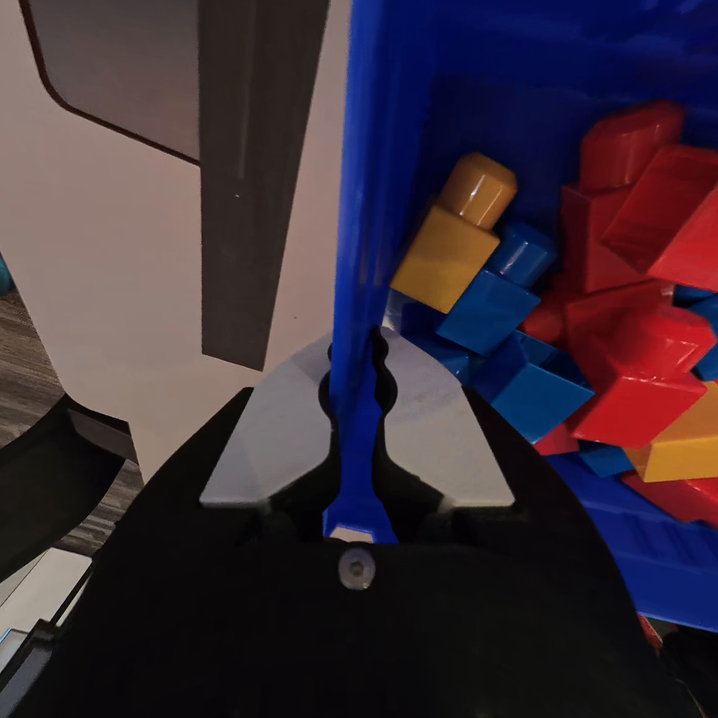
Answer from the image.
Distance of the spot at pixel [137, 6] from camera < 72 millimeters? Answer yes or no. No
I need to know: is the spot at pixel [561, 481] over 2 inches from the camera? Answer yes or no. Yes
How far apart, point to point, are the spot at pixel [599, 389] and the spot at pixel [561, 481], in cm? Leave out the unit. 7.7
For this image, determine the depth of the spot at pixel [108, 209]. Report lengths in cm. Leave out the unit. 17.1
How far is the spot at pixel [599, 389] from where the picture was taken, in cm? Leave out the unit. 12.2
